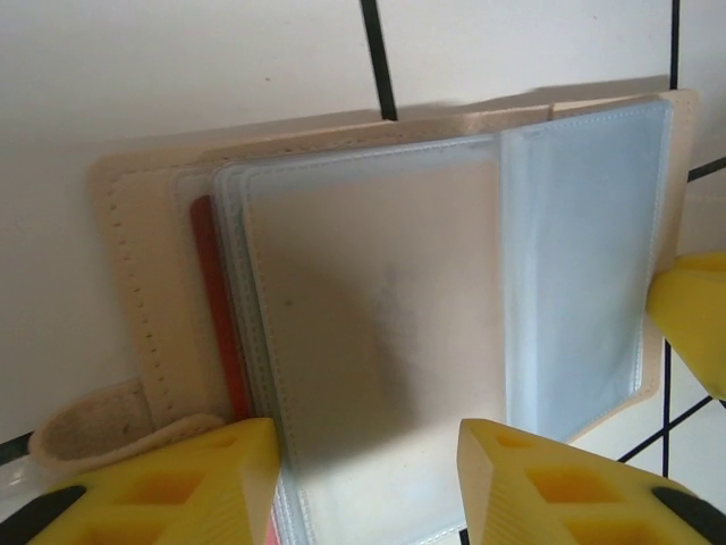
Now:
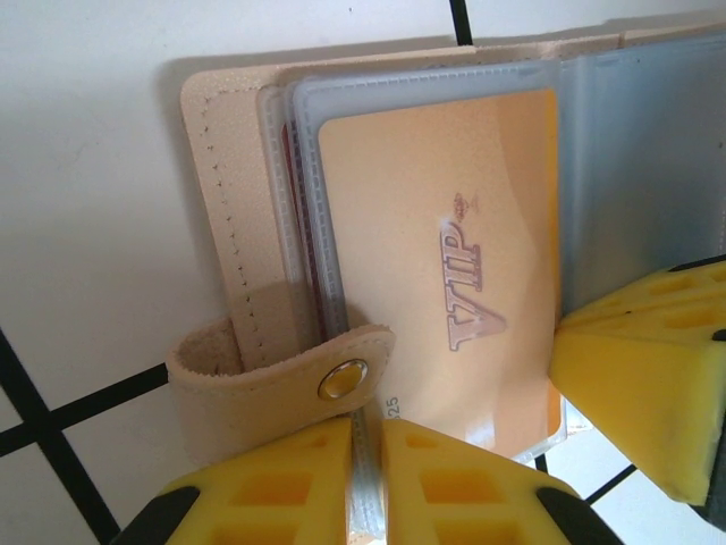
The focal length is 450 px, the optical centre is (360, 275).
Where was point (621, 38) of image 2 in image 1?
[550, 109]
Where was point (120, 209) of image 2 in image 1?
[25, 281]
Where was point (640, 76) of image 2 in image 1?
[561, 147]
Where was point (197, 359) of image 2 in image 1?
[104, 422]
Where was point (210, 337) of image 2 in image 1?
[118, 401]
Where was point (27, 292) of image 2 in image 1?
out of view
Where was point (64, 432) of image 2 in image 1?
out of view
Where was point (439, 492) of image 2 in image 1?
on the gripper
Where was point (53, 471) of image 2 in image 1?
out of view
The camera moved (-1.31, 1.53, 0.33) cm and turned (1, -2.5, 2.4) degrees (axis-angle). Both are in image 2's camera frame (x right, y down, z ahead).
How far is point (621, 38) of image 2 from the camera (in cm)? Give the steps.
In image 1: (550, 109)
Lens distortion: small
Without the rotation = (550, 109) rotated by (-1, 2.5, -2.4) degrees = (565, 106)
Shift in y = 106 - 38 = 68 px
Pixels from centre = 106 - 275 = -169 px
Depth = (focal length · move down - pixels from centre · move ahead) / shift = (450 · 1.53 - (-169) · 0.33) / 68 = (688.5 - (-55.77)) / 68 = 744.27 / 68 = 10.9 cm
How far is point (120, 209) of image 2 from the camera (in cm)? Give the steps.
In image 1: (25, 281)
Lens distortion: small
Without the rotation = (25, 281) rotated by (-1, 2.5, -2.4) degrees = (55, 302)
Shift in y = 302 - 209 = 93 px
Pixels from centre = 302 - 275 = 27 px
Depth = (focal length · move down - pixels from centre · move ahead) / shift = (450 · 1.53 - 27 · 0.33) / 93 = (688.5 - 8.91) / 93 = 679.59 / 93 = 7.3 cm
